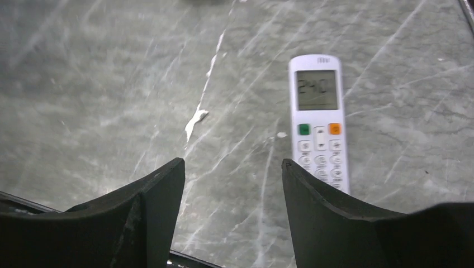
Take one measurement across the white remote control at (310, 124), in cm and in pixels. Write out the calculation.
Actual size ≈ 4.6 cm
Endpoints: (291, 126), (344, 123)
Apparent size = √((344 − 291)² + (126 − 123)²) = 53 px
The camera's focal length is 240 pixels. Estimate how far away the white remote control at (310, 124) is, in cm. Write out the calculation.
Distance from the camera = focal length × actual size / apparent size = 240 × 4.6 / 53 = 20.8 cm
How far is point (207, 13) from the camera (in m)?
0.24
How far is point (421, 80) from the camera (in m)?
0.23
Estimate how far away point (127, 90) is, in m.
0.24
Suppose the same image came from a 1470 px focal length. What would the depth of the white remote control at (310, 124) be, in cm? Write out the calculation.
Distance from the camera = focal length × actual size / apparent size = 1470 × 4.6 / 53 = 127.6 cm
